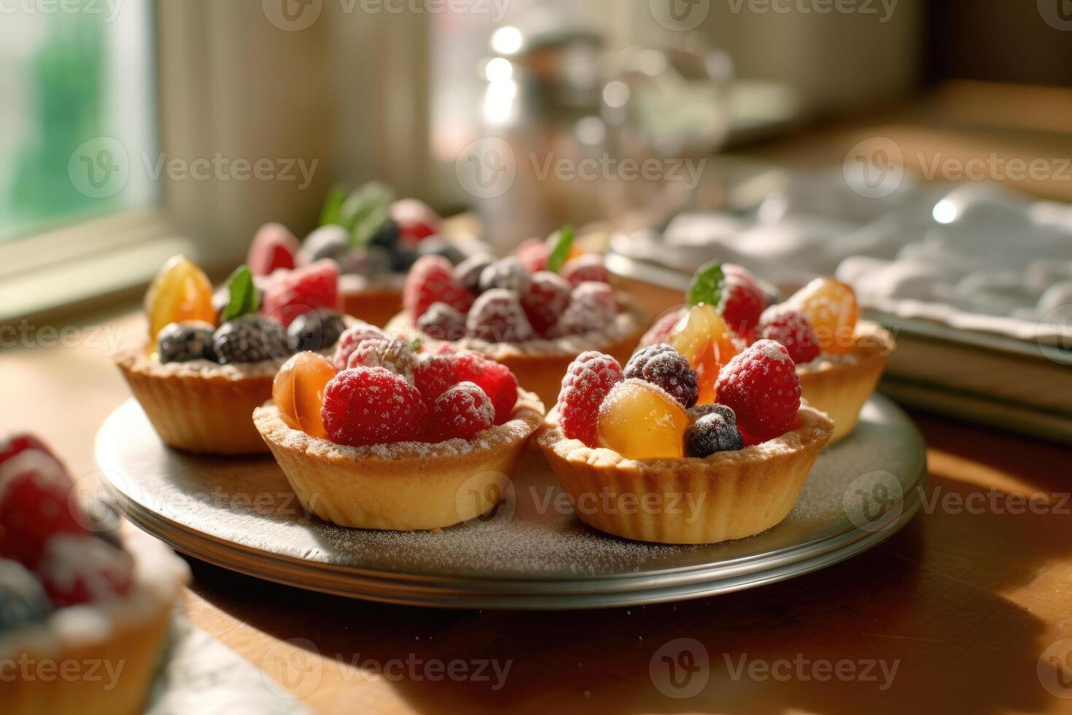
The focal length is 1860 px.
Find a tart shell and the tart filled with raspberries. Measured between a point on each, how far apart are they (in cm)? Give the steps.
Tart shell: pixel (688, 486), depth: about 47.7 cm
Tart filled with raspberries: pixel (683, 443), depth: about 48.6 cm
Difference across the image: about 1.1 cm
Depth difference = 48.6 - 47.7 = 0.9 cm
Total distance = sqrt(difference across the image^2 + depth difference^2) = sqrt(1.1^2 + 0.9^2) = 1.4 cm
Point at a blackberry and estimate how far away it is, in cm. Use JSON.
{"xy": [250, 340], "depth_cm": 54.4}
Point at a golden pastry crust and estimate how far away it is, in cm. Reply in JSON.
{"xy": [401, 472], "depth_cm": 48.2}
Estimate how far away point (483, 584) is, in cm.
45.6
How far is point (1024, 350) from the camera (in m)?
0.57
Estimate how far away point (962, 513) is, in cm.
54.0
